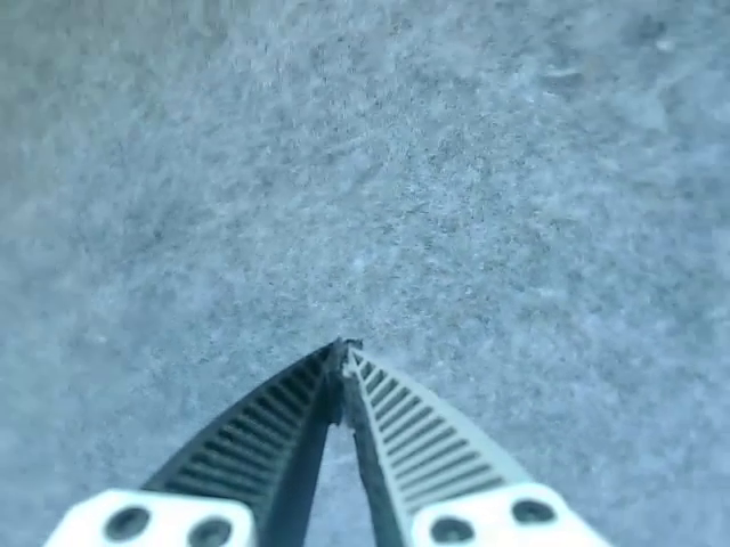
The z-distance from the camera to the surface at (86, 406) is 26cm.
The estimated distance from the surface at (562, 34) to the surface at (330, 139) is 9cm.
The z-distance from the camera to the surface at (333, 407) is 12cm.
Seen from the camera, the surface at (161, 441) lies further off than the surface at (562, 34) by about 6cm.
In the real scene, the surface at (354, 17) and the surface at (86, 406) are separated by 22cm, point to point.
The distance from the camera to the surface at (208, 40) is 23cm.
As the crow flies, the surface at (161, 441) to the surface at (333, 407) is 16cm.
